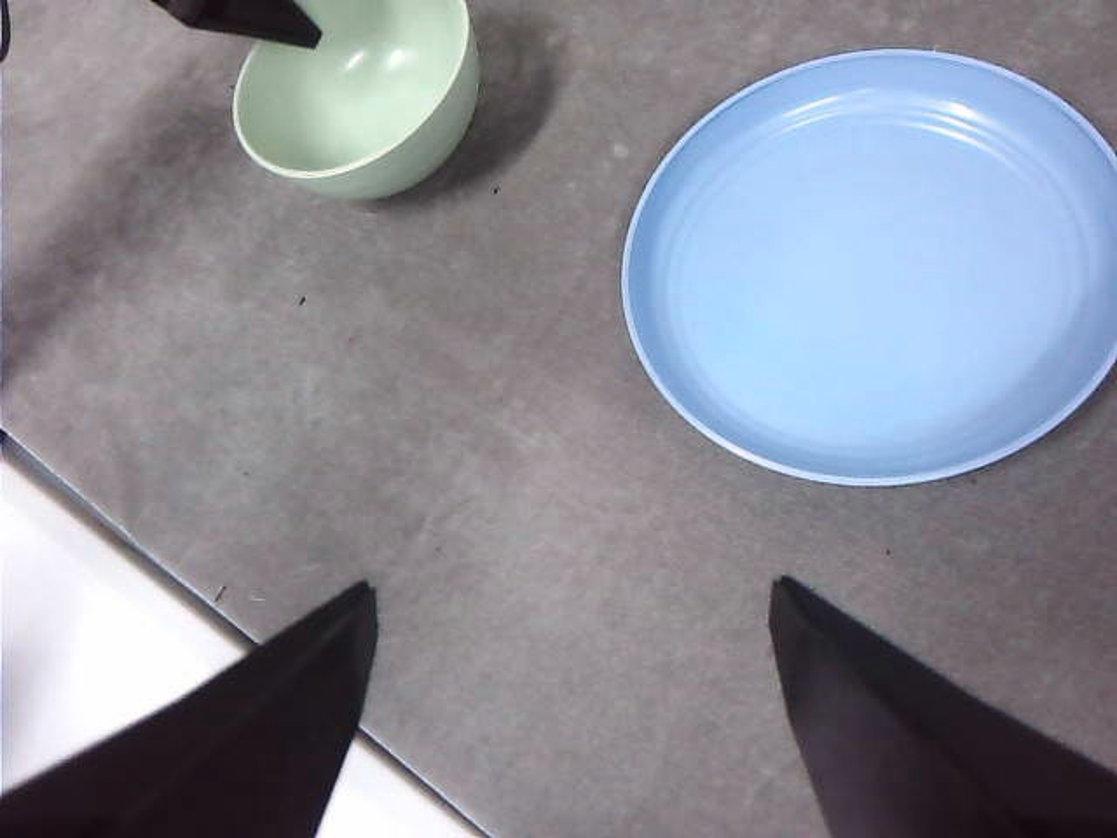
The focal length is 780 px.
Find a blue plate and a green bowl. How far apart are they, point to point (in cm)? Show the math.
Blue plate: at (871, 262), depth ≈ 34.5 cm
Green bowl: at (358, 98), depth ≈ 44.7 cm
Offset in the image plane ≈ 27.6 cm
Depth offset = 44.7 - 34.5 = 10.2 cm
Distance = sqrt(offset in the image plane^2 + depth offset^2) = sqrt(27.6^2 + 10.2^2) = 29.4 cm
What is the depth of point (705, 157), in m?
0.37
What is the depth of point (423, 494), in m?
0.37
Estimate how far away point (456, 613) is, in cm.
34.7
